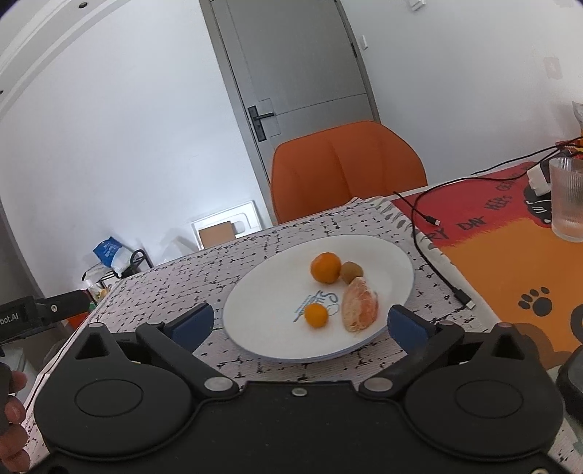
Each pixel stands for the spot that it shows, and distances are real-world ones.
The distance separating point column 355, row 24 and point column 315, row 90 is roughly 0.5 metres.
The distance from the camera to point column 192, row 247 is 1.8 metres.
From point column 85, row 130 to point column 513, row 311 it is 2.4 metres.
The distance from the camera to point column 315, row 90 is 1.5 metres.
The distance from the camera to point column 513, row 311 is 0.2 metres.
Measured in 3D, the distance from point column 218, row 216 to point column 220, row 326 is 1.6 metres.
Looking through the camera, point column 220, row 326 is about 0.3 metres away.
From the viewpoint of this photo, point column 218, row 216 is 1.8 metres away.
